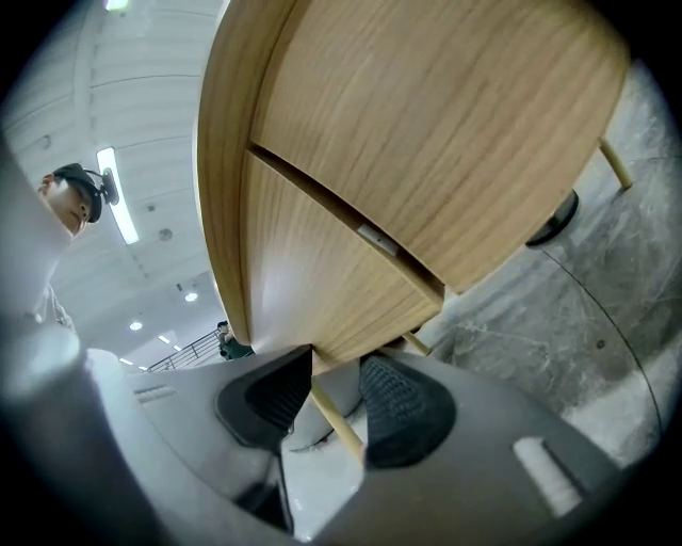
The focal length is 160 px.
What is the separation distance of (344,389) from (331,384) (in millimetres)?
62

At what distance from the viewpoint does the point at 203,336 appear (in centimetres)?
583.1

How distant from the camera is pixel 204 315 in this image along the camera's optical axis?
6.092m

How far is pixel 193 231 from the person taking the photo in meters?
2.032

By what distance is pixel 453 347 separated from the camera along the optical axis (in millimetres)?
425

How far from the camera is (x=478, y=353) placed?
0.310 m

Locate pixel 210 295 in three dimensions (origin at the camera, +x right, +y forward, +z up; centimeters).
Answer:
(-568.9, 611.0, -130.8)

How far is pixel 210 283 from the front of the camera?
5748 millimetres

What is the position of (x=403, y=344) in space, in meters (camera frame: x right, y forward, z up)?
(0.346, 0.767, -0.411)

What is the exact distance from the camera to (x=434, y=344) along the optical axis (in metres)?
0.534

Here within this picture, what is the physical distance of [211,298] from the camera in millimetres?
6206

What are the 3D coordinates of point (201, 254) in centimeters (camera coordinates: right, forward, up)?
(-245.0, 242.2, 22.4)

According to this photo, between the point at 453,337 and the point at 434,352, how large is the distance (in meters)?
0.088

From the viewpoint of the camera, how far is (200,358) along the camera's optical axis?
503.0 cm
